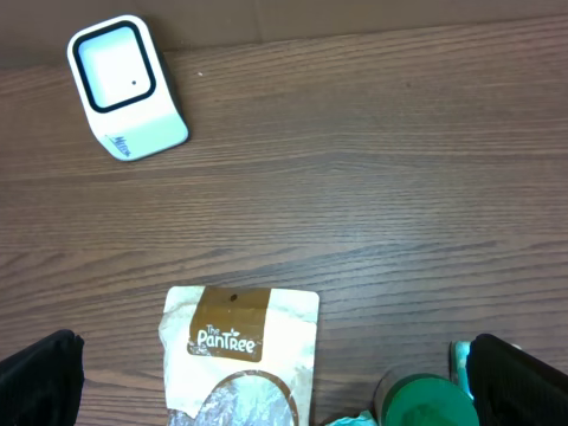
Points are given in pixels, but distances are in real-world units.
- Length of the straight line joining point (524, 198) and point (376, 331)? Reply in plain English.
- 7.6 inches
- Report the point-to-point distance between point (478, 324) and point (327, 343). Reply in plain English.
- Around 5.4 inches, point to point.
- Let me know the depth of point (347, 341). Reply in plain English.
- 13.9 inches from the camera.
- Need depth of point (327, 343) from the camera. Reply in plain English.
- It's 14.0 inches away.
- Depth of point (524, 198) from the viewer? Reply in plain English.
- Roughly 14.5 inches.
- the depth at point (221, 281)? Reply in plain English.
- Maybe 15.2 inches.
